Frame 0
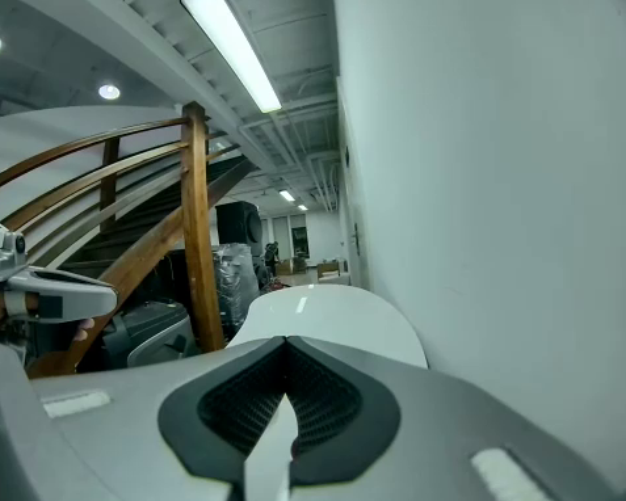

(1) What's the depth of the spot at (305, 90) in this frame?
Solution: 5.1 feet
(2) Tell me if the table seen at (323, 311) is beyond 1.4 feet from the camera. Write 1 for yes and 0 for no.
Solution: 1
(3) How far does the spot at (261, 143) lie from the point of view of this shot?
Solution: 7.9 feet
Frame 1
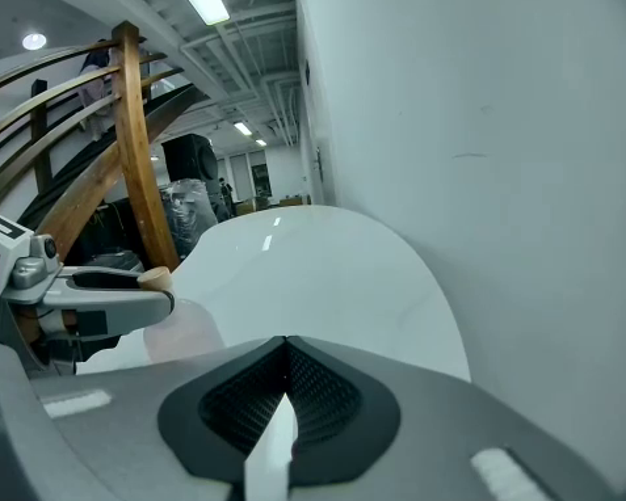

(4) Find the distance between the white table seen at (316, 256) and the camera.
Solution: 1.3 feet
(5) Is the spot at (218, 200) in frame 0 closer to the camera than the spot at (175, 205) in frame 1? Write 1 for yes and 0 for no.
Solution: 0
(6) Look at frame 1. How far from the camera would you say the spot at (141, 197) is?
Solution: 3.0 feet
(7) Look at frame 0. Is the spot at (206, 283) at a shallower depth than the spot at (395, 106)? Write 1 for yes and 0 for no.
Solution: 0
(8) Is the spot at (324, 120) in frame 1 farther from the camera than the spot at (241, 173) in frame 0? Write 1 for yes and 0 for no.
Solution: 0
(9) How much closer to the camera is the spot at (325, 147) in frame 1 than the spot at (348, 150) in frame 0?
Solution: 1.0 feet
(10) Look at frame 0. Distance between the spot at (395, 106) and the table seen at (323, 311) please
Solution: 2.2 feet
